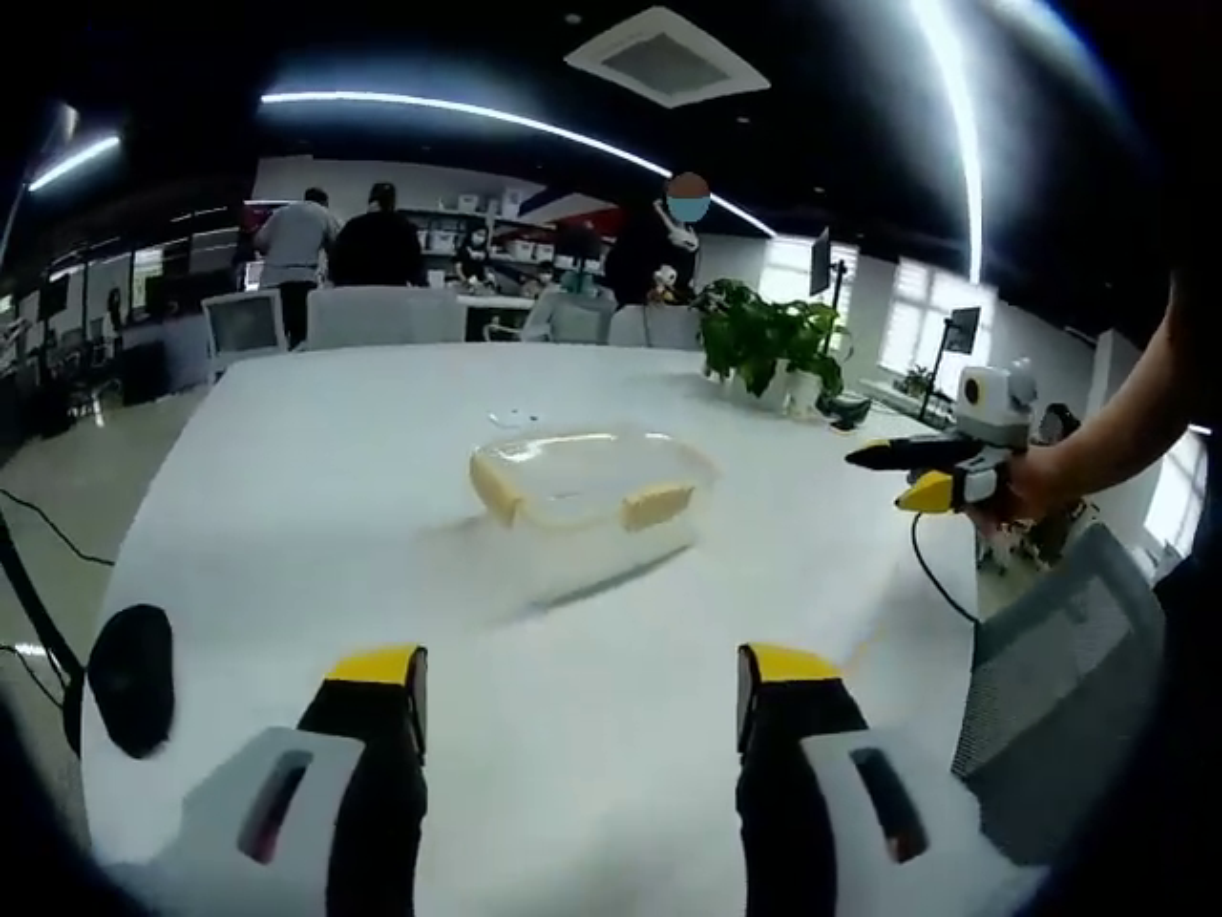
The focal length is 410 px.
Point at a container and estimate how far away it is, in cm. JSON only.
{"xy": [587, 505], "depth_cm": 23.4}
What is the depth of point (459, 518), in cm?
31.3
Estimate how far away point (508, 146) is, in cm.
394.4
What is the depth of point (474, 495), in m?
0.35
